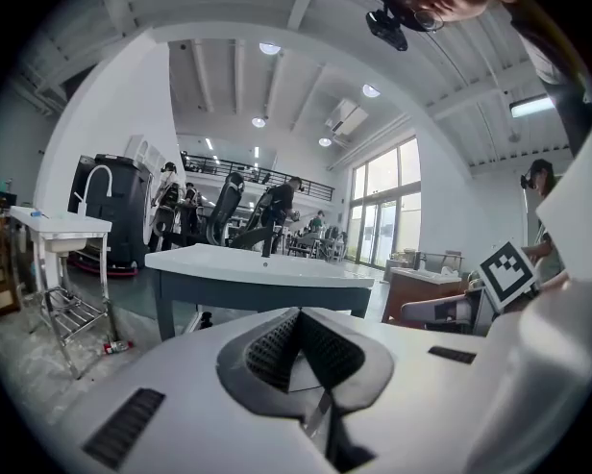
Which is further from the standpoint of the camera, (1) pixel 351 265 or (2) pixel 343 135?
(2) pixel 343 135

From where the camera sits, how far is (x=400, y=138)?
3.71m

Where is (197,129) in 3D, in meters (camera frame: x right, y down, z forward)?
(-4.561, -4.996, 5.091)

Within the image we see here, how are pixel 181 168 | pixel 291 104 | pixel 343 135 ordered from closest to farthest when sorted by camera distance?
pixel 181 168
pixel 291 104
pixel 343 135

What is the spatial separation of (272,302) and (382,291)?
7.815 feet

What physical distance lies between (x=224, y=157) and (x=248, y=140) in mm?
1383

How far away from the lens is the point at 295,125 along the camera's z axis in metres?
5.74

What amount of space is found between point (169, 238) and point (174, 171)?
5.126 ft

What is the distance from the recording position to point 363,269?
4194mm

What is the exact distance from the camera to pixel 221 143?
227.50 inches

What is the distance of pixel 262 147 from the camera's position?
6123 mm

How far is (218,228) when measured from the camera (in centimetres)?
132.8

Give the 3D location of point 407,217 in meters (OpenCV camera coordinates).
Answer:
(3.286, -0.574, 3.641)

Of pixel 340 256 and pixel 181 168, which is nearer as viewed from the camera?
pixel 181 168

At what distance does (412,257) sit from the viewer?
2.80 meters

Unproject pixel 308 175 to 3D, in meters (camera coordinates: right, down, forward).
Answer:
(0.637, -3.054, 6.884)

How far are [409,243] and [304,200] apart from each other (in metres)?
4.78

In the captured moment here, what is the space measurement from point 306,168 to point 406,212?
490.5 cm

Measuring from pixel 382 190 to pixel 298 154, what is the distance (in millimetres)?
4268

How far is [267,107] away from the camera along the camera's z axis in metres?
4.87

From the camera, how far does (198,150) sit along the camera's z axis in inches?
222.89

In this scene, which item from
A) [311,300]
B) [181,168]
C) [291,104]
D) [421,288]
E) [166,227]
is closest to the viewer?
[311,300]
